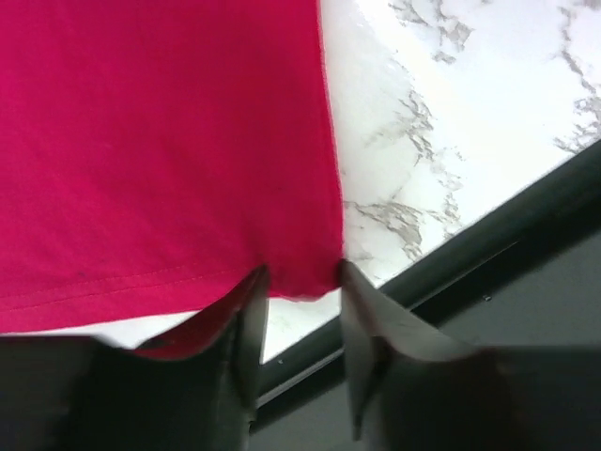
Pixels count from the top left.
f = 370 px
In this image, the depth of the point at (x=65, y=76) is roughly 5 inches.
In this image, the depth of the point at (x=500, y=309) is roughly 6 inches.
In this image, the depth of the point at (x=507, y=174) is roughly 5 inches.
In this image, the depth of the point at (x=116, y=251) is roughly 6 inches.
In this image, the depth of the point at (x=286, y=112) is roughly 5 inches.
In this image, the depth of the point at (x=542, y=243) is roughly 6 inches.
